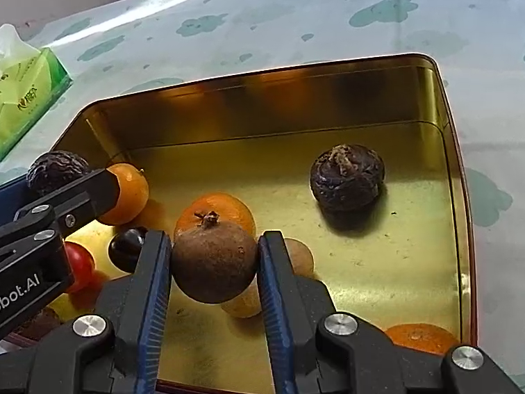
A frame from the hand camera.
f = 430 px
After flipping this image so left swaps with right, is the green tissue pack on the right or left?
right
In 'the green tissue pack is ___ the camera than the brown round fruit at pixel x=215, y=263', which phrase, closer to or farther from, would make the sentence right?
farther from
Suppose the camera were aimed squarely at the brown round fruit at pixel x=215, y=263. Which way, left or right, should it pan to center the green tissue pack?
left
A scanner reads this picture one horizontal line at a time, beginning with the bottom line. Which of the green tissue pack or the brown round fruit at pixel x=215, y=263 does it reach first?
the brown round fruit
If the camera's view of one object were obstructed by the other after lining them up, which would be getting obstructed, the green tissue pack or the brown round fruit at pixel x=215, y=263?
the green tissue pack
